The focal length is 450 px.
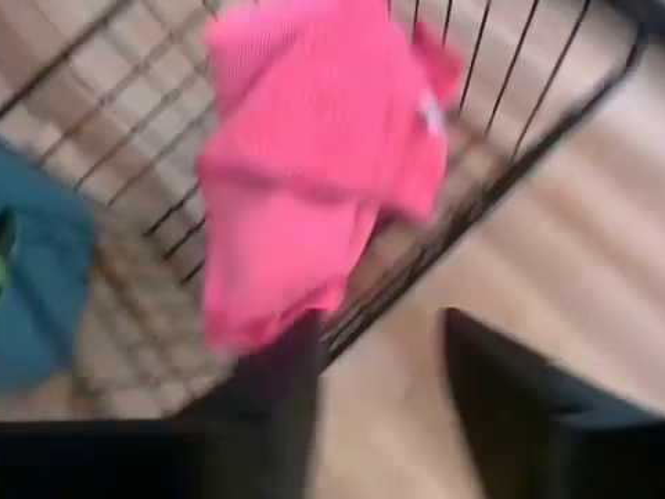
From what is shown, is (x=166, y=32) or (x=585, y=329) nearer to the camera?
(x=585, y=329)

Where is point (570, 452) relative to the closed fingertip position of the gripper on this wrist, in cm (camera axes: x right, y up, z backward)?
(1.6, -0.6, 5.4)

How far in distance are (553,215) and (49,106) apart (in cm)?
42.9

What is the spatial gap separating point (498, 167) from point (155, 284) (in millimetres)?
262

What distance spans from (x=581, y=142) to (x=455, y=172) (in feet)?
0.284

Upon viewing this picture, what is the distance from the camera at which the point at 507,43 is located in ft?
1.083

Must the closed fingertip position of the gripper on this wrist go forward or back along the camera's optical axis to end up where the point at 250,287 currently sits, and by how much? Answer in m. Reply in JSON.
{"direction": "forward", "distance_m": 0.166}

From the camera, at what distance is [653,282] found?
27.2 cm

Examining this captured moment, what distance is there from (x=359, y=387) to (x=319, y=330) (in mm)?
216

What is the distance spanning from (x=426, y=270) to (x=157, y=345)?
229 millimetres

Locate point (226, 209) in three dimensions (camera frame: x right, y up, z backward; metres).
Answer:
(-0.063, 0.024, -0.272)

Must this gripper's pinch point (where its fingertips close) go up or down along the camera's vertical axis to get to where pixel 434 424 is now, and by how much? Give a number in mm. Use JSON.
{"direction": "down", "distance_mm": 90}

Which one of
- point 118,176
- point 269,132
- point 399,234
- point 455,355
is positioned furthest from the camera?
point 118,176

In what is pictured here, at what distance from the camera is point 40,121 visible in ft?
1.330

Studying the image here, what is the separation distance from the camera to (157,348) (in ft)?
1.080

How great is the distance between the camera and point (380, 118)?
0.863 ft

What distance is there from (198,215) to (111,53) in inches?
7.40

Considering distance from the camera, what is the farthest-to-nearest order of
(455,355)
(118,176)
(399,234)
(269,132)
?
(118,176), (399,234), (269,132), (455,355)

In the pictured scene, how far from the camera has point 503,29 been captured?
333 millimetres

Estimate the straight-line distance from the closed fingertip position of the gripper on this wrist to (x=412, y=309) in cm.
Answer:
19.6

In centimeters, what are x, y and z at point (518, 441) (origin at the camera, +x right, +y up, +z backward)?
(2.8, -2.9, -6.7)

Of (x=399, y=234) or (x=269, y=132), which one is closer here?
(x=269, y=132)

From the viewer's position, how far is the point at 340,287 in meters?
0.302

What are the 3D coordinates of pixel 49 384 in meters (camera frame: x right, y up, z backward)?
(-0.211, -0.101, -0.340)

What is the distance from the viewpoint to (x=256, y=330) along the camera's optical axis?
0.289m

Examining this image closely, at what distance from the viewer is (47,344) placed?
31.4 cm
